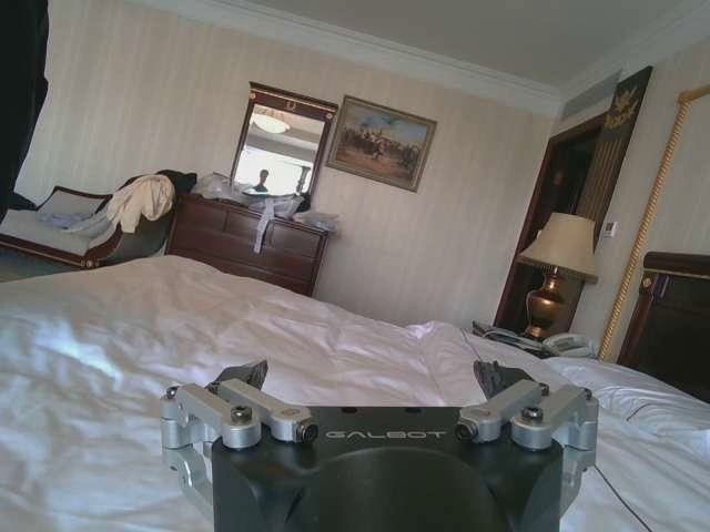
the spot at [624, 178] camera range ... 2451 millimeters
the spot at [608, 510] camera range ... 565 millimeters
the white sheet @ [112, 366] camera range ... 718 millimeters
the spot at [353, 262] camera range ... 3798 millimeters
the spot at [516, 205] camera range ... 3738 millimeters
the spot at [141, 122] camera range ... 3700 millimeters
